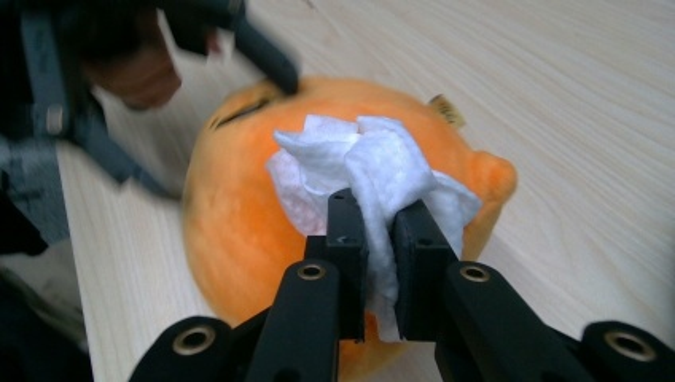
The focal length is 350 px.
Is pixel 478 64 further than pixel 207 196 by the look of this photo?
Yes

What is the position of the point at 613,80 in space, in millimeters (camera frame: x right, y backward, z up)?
(210, -261, 84)

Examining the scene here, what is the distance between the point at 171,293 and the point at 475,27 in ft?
1.07

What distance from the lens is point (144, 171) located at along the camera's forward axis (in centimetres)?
12.3

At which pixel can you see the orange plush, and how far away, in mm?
(263, 231), 102 mm

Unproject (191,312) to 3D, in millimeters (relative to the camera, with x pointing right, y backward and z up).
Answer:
(-77, -183, -65)

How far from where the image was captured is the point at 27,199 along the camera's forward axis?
113.1 cm

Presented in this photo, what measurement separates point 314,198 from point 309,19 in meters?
0.30

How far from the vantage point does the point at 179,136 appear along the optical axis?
0.868ft

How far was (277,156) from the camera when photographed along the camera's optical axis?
11.0cm

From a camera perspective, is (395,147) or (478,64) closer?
(395,147)

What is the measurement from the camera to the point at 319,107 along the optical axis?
0.13 meters

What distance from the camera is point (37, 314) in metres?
0.25

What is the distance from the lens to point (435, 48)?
302 mm

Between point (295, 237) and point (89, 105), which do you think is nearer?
point (295, 237)

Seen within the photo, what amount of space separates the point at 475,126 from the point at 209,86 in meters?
0.22

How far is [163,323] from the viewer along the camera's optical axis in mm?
182

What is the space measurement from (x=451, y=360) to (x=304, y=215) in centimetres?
5.2
